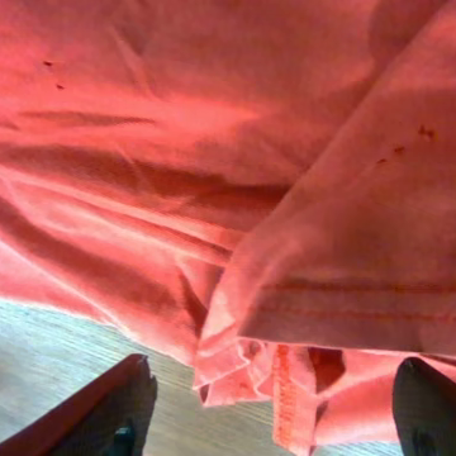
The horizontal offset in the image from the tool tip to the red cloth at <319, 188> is 1.3 cm right.
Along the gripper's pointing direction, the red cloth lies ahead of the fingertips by 3.4 cm.
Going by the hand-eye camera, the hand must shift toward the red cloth up.
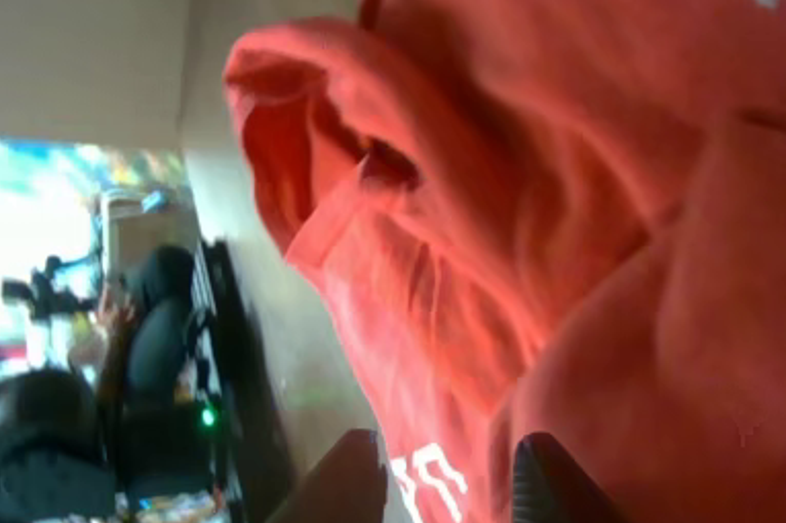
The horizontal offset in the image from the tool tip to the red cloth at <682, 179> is 4.4 cm right.
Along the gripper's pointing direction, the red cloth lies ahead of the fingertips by 4.5 cm.
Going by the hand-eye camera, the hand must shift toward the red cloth up.
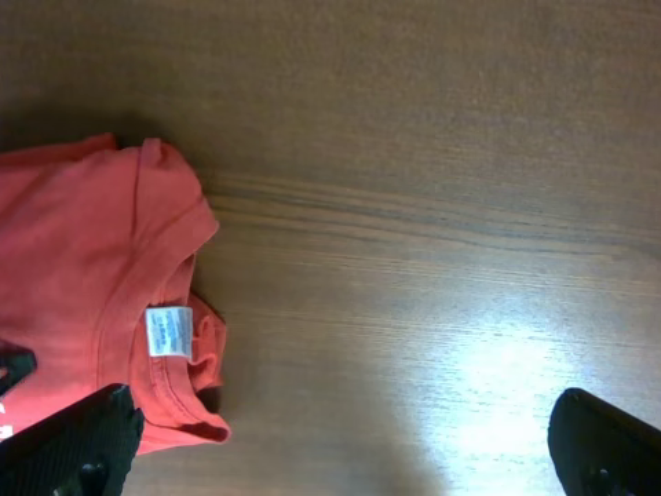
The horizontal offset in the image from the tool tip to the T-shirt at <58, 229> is 18.0 cm left.
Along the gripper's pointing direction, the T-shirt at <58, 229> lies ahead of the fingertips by 18.6 cm.
